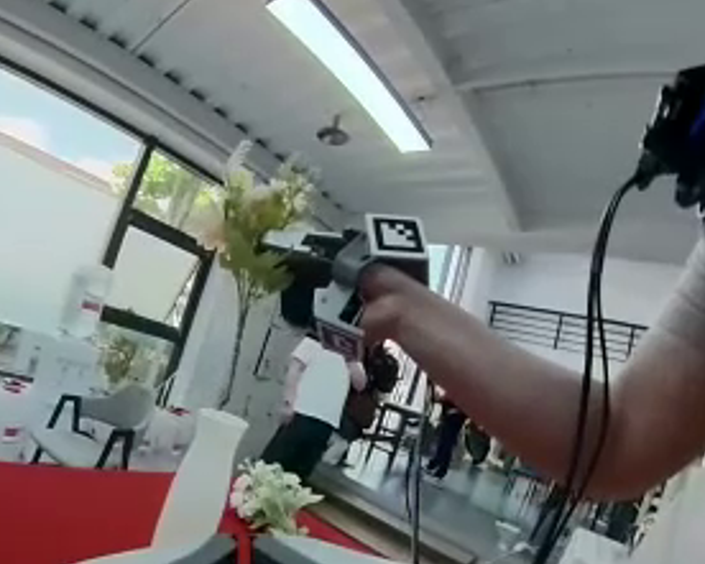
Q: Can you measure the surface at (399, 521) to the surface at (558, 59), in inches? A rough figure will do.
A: 126
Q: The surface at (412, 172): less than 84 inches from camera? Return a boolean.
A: false
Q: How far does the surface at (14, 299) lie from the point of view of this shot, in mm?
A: 2129
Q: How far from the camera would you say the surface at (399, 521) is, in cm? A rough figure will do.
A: 278
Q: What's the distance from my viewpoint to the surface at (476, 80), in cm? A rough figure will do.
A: 197
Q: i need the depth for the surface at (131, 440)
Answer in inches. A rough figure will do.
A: 55
